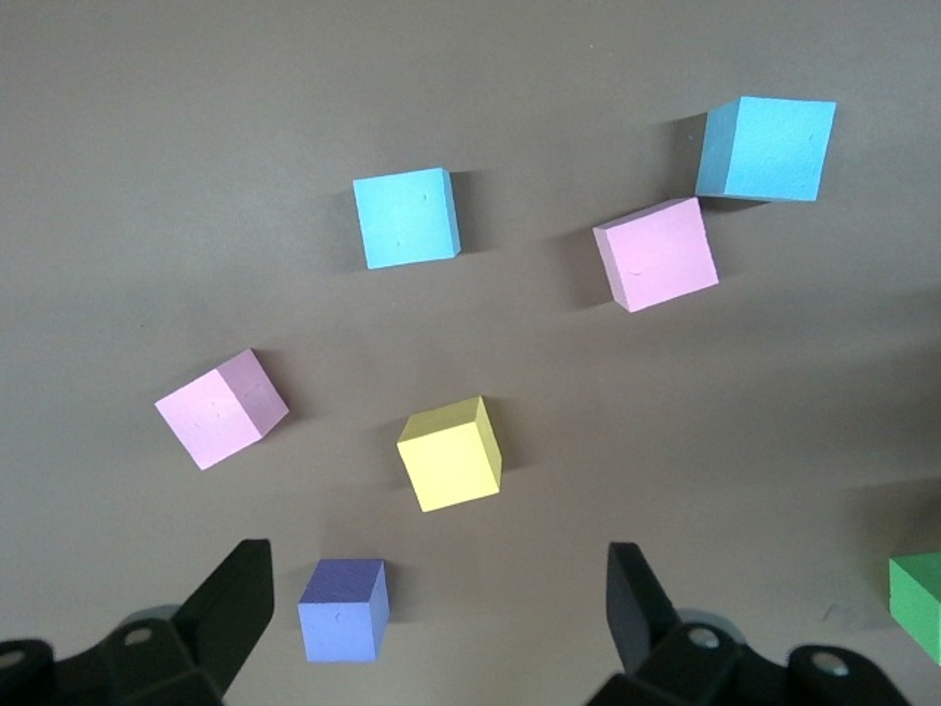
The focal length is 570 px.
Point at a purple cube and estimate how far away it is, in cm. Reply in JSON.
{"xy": [343, 609], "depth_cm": 46.8}
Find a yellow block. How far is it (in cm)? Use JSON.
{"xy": [450, 453], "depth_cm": 42.4}
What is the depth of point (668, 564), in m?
0.51
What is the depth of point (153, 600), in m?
0.55
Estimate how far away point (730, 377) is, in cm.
46.0
